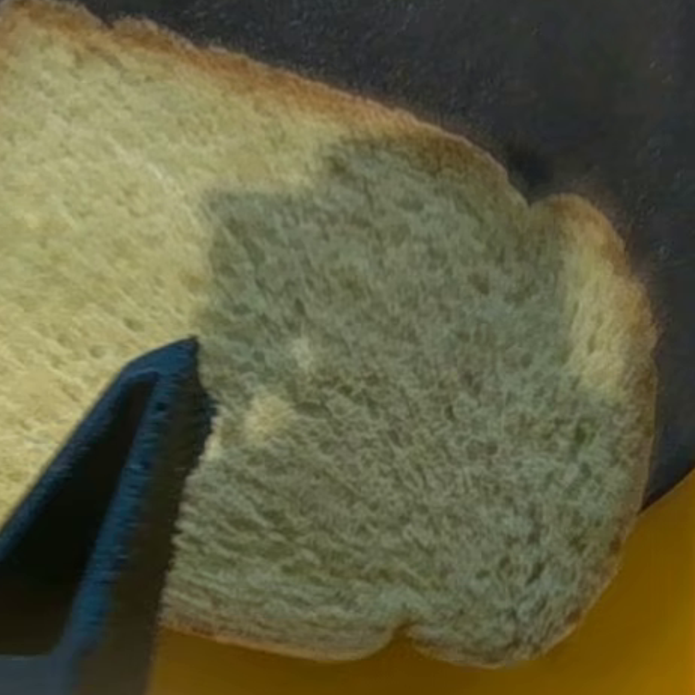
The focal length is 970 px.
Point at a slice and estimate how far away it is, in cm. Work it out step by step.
Position in the image: (170, 196)
Edge pixels: (191, 630), (344, 95)
Size in pixels = sqrt((344 - 191)**2 + (630 - 95)**2) = 556 px
Physical size ~ 9.7 cm
Distance from the camera = focal length * physical size / size in pixels = 970 * 9.7 / 556 = 16.9 cm
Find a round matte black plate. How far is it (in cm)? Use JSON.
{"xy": [591, 23], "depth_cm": 19.4}
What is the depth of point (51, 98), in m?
0.16
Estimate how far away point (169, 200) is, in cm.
16.4
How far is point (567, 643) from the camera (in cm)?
19.7
